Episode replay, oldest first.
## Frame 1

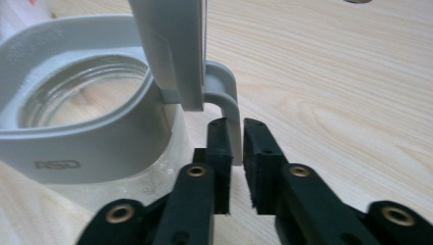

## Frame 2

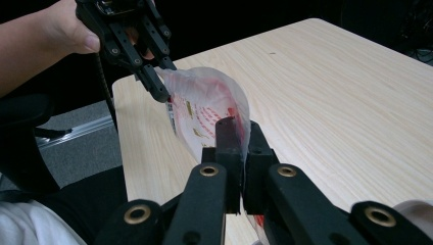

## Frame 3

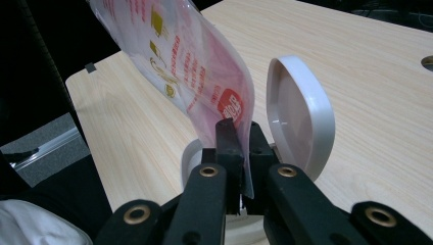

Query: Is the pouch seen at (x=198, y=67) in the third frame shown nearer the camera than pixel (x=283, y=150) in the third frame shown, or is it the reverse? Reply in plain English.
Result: The pouch seen at (x=198, y=67) in the third frame shown is nearer.
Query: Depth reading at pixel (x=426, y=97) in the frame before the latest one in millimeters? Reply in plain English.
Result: About 374 millimeters.
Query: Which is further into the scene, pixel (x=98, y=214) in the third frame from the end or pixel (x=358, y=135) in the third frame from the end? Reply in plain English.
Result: Probably pixel (x=358, y=135) in the third frame from the end.
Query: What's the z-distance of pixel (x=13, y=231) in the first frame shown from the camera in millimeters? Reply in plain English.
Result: 149 millimeters.
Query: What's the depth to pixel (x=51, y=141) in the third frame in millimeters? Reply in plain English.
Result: Depth: 1282 millimeters.
